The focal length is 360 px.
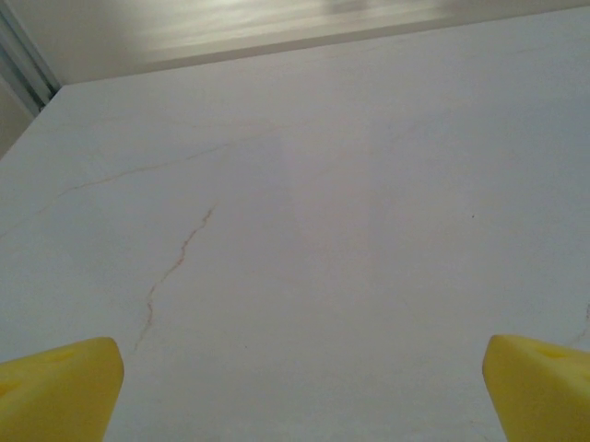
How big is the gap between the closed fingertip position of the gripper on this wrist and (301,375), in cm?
7.2

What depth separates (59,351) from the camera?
84 millimetres

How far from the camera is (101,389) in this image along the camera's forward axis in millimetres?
86

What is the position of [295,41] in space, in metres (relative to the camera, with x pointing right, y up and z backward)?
(0.000, 0.198, -0.400)

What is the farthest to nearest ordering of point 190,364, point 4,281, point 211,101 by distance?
point 211,101 → point 4,281 → point 190,364

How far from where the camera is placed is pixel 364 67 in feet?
1.09

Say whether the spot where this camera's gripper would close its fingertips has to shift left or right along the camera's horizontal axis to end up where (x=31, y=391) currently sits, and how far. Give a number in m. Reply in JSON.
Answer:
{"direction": "left", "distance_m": 0.050}

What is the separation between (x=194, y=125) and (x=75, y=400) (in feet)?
0.86

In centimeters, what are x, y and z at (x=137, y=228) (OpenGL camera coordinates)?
(-10.2, -0.5, -23.4)

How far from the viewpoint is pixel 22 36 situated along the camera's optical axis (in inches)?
15.59

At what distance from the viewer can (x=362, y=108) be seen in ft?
0.94

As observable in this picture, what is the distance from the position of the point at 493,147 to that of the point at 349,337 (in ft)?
0.53

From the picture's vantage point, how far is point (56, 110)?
1.205 feet

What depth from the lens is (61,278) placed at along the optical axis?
0.703 ft

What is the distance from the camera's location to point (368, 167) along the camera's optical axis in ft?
0.79

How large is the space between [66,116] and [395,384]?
14.87 inches

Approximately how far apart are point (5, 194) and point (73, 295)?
0.14 meters

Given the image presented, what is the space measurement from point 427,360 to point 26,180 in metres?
0.32

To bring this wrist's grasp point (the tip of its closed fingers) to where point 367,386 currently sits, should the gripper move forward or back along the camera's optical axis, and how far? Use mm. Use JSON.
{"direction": "forward", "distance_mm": 57}

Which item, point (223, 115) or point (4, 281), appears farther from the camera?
point (223, 115)

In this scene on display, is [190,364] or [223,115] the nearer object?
[190,364]

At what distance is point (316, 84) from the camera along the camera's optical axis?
324 millimetres

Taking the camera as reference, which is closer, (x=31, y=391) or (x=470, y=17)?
(x=31, y=391)

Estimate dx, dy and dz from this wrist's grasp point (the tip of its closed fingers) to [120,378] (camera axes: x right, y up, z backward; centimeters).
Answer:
(-4.8, -0.7, -0.2)

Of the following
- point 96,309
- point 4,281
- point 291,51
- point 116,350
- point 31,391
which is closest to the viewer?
point 31,391

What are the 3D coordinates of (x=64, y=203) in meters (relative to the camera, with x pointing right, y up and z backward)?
(-0.169, 0.013, -0.263)

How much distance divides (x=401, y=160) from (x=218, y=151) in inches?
5.32
